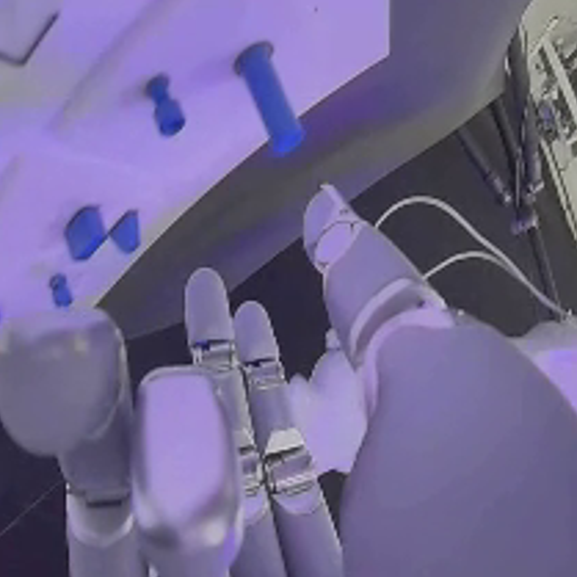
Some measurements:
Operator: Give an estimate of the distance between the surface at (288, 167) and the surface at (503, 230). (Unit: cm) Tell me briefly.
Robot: 48.2 centimeters
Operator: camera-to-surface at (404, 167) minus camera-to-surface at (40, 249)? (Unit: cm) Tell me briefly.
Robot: Around 45.4 centimeters deeper.
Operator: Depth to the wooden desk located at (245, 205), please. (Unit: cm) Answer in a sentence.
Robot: I'd need a view that shows the wooden desk, and this one doesn't.
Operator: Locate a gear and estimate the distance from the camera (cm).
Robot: The camera can't see the gear from here.
